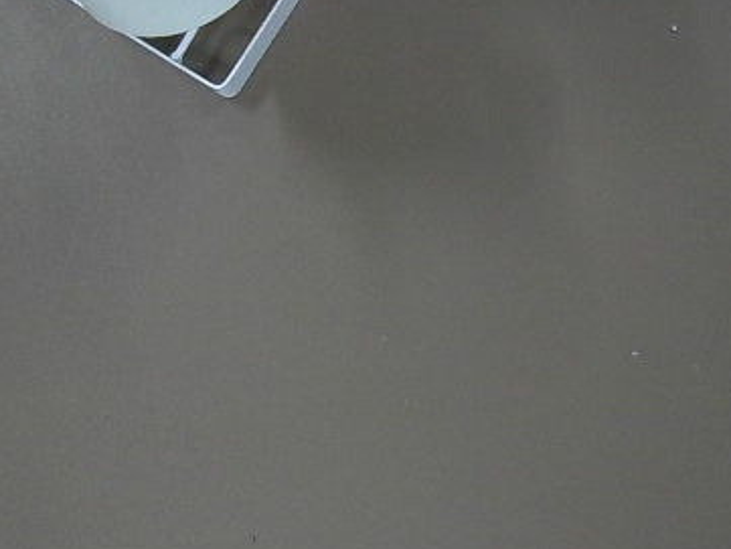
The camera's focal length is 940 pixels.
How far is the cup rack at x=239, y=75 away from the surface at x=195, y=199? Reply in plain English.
Somewhere around 2.2 inches.

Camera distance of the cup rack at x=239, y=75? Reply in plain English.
Maybe 15.8 inches.

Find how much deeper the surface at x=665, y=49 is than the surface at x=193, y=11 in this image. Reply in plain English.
About 2.4 inches further away.

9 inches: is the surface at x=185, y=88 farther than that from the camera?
Yes.

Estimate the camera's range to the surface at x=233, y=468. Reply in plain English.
Depth: 15.4 inches.

